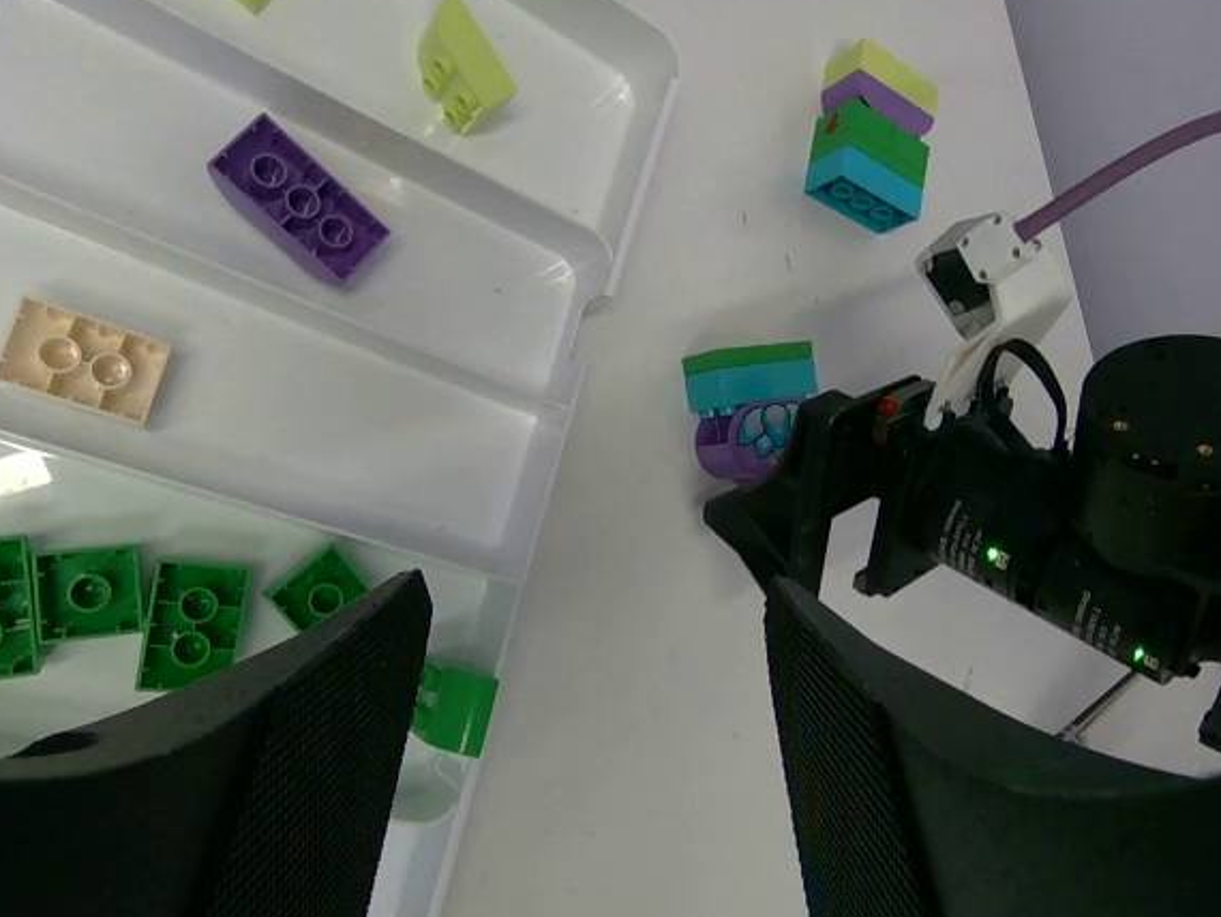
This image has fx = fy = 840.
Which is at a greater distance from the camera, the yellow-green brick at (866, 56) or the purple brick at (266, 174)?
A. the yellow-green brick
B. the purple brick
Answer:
A. the yellow-green brick
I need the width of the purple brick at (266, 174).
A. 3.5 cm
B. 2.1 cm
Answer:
A. 3.5 cm
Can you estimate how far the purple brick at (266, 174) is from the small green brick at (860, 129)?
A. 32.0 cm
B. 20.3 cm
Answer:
A. 32.0 cm
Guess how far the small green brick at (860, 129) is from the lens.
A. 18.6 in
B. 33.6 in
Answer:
A. 18.6 in
